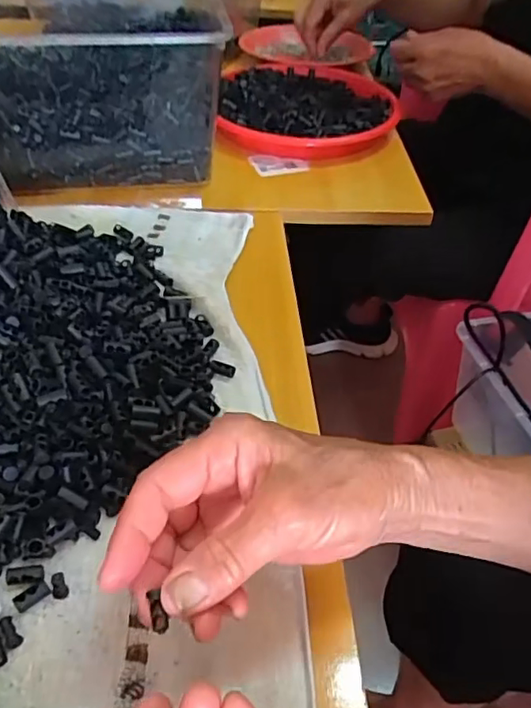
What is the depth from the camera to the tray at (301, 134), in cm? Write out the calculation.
Edge pixels: (219, 99), (400, 120)
Physical size across the line of sight ≈ 23.2 cm
Apparent size = √((400 − 219)² + (120 − 99)²) = 182 px
Focal length ≈ 590 px
Depth = focal length × physical size ÷ apparent size = 590 × 23.2 ÷ 182 = 75.2 cm
